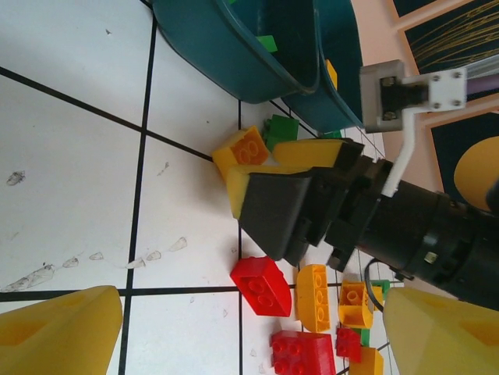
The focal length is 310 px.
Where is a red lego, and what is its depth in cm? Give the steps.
Location: (257, 276)
Opposite edges: (244, 258), (284, 315)
Size in pixels = √((284 − 244)² + (315 − 258)²) = 70 px
Real size ≈ 5.4 cm
Depth = focal length × real size / size in pixels = 310 × 5.4 / 70 = 23.9 cm
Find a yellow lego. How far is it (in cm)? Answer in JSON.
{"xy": [313, 305], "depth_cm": 29.5}
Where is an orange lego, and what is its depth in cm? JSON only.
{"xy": [245, 148], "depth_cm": 25.4}
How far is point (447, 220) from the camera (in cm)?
17.5
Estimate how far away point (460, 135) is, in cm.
75.0
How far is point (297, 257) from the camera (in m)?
0.19
